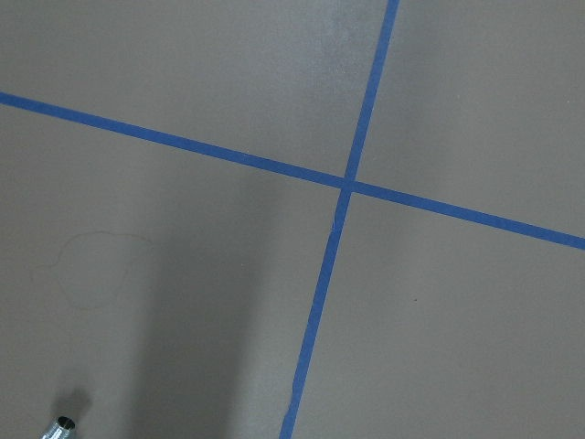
camera-to-spot at pixel (489, 305) distance - 370 mm
est. distance the spot at pixel (61, 184) to the spot at pixel (57, 172) - 12 mm
the spot at pixel (57, 172) z distance from camera - 376 mm
the spot at pixel (61, 184) camera depth - 375 mm
